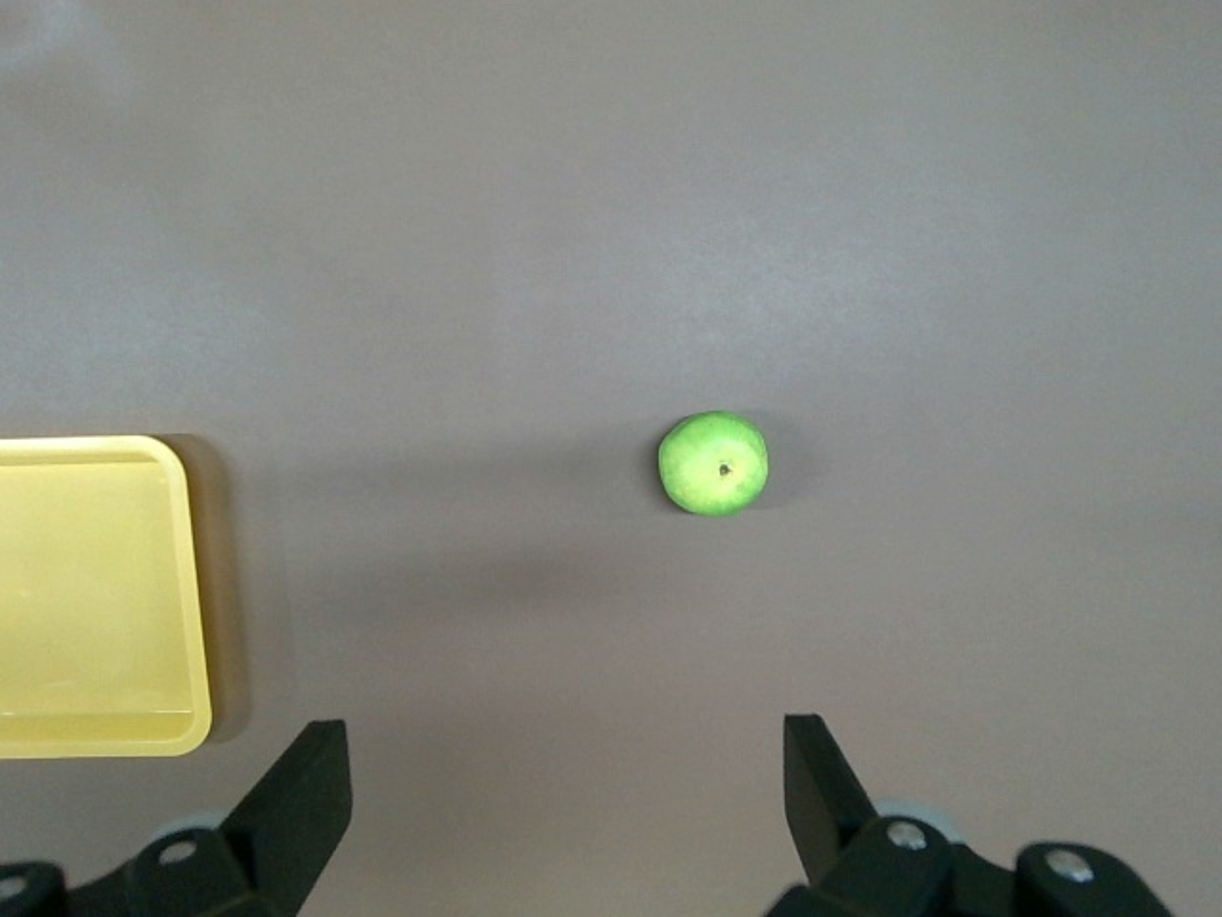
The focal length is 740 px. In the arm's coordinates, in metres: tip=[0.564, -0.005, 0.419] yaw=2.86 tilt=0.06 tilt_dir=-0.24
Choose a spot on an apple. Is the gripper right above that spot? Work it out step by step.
Apple: at (715, 453)
Spot straight below the gripper: (630, 473)
Error right in the image ≈ 0.061 m
Error up in the image ≈ 0.023 m
Image right, in the arm's axes = (cos(yaw), sin(yaw)) = (cos(2.86), sin(2.86)) = (-0.961, 0.278)
Image up, in the arm's axes = (-sin(yaw), cos(yaw)) = (-0.278, -0.961)
Move = error right × image right + error up × image up = 0.061 × (-0.961, 0.278) + 0.023 × (-0.278, -0.961) = (-0.065, -0.005) m
Goal = tip + move = (0.564, -0.005) + (-0.065, -0.005) = (0.499, -0.010) m
Length of the move = √((-0.065)² + (-0.005)²) = 0.065 m
Lined up (within 0.02 m)? 0.065 ≥ 0.02, so no
